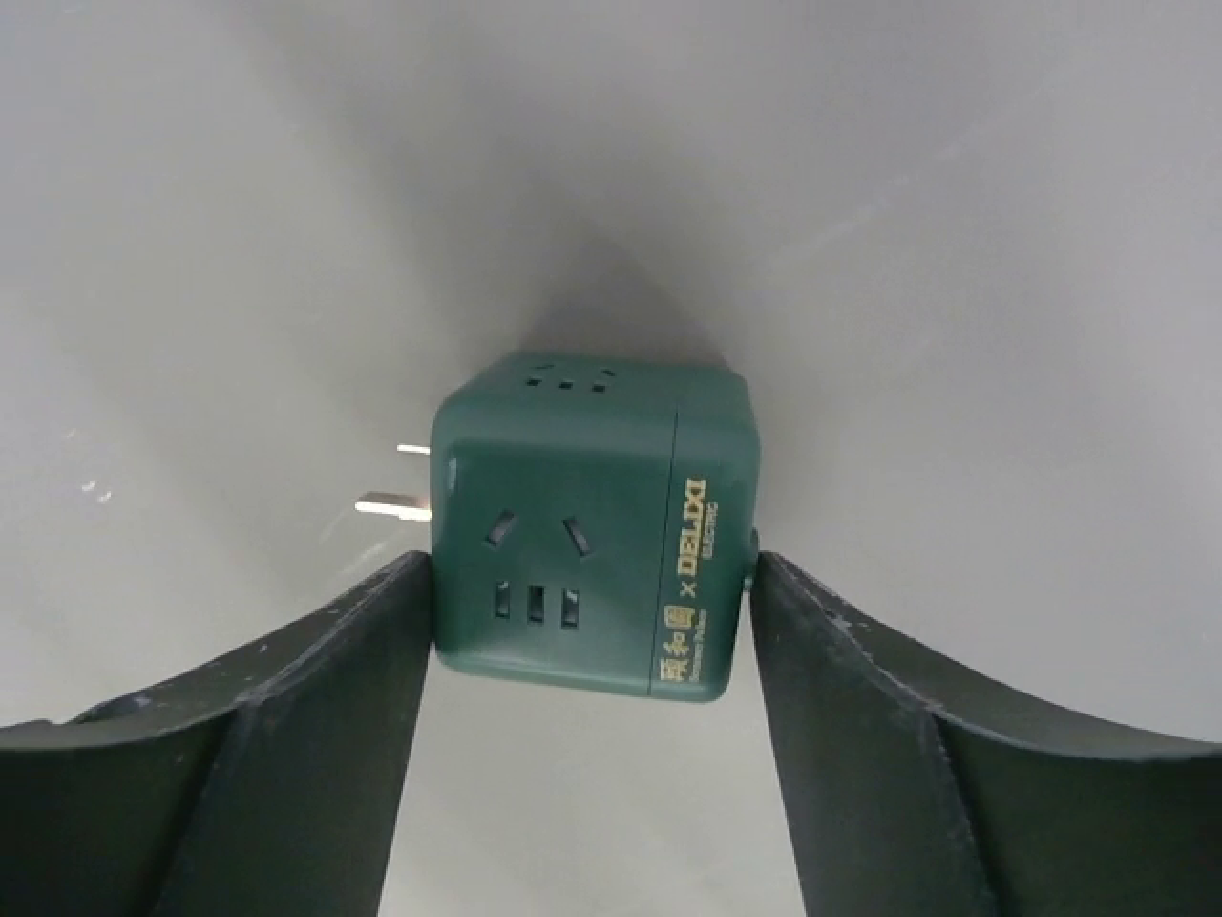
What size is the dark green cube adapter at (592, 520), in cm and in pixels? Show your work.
Physical size ≈ 6.9 cm
Endpoints: (579, 685), (605, 360)
Size in the image = sqrt((605 - 579)^2 + (685 - 360)^2) = 326 px
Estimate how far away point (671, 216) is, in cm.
16.7
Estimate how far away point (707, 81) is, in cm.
15.7
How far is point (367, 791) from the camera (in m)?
0.104
